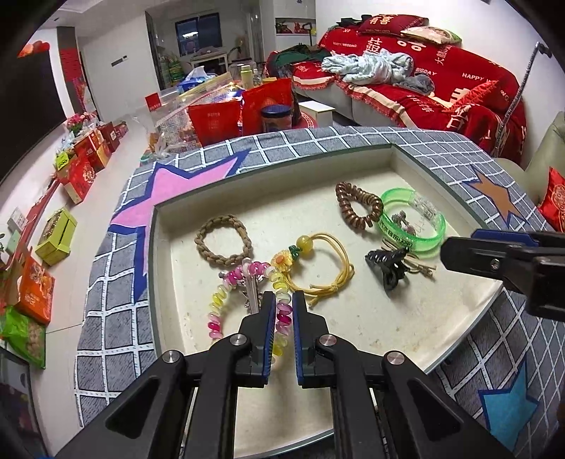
Work out how far pixel [334, 85] is from pixel [393, 358]. (Unit: centimetres) No need to be exact. Spell it out. one hundred seventy-three centimetres
Could you estimate how far pixel [295, 148] is from the camera (centimetres)? No need to be exact. Spell it out. thirty centimetres
What is the depth value of pixel [306, 108] (centimetres)? No need to be exact. Spell it out. one hundred forty-four centimetres
Pixel [334, 85] is how far from the camera (centimetres)? No need to be exact. Spell it out. one hundred twenty-seven centimetres
What is the depth value of pixel [378, 350] (centimetres)? No need to be exact. Spell it out. twelve centimetres
